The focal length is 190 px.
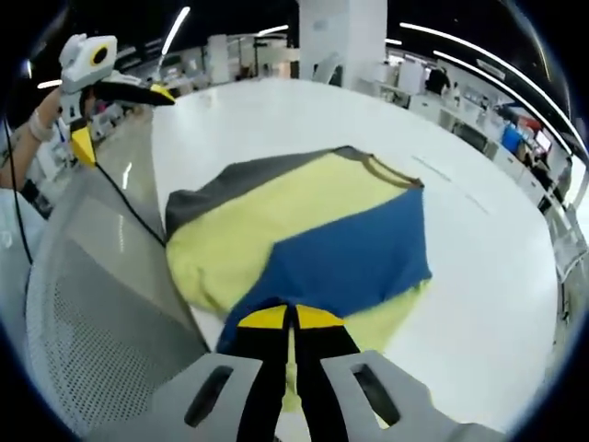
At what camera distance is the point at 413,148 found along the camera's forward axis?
46.0cm

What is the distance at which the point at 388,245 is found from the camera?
23.5 cm

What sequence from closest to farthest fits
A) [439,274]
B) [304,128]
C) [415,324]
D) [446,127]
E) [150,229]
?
[415,324] < [439,274] < [150,229] < [304,128] < [446,127]

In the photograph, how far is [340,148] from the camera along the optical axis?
1.318 ft

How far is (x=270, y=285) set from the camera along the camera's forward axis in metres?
0.194

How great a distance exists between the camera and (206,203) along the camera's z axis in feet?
0.882

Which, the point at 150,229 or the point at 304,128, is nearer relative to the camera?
the point at 150,229

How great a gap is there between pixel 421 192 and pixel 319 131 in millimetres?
316

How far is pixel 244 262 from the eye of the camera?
8.62 inches

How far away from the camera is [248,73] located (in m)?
4.334

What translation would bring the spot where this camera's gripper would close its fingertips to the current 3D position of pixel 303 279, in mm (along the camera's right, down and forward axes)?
(2, 7, 74)

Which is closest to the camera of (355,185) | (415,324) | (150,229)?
(415,324)

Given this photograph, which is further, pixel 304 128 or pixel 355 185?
pixel 304 128

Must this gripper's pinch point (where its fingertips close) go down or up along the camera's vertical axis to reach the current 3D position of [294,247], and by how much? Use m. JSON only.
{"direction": "up", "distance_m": 0.025}

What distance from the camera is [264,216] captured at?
0.869 feet

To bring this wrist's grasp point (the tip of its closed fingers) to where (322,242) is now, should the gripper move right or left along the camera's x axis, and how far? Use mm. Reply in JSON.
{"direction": "right", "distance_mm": 28}

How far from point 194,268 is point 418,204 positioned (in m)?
0.360

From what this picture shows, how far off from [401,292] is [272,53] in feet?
19.115

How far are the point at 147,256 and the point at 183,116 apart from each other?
0.764 metres

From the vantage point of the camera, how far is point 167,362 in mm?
135

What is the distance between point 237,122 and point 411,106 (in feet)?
7.069

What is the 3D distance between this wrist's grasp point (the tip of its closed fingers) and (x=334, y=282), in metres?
0.085

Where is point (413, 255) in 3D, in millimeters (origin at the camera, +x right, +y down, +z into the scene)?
(159, 44, 215)

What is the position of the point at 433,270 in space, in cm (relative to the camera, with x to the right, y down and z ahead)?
(19.5, 6.7, 21.1)

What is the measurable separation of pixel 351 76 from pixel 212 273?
2961mm

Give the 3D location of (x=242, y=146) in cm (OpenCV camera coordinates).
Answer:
(-11.4, -17.6, 42.8)

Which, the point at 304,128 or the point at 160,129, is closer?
the point at 304,128
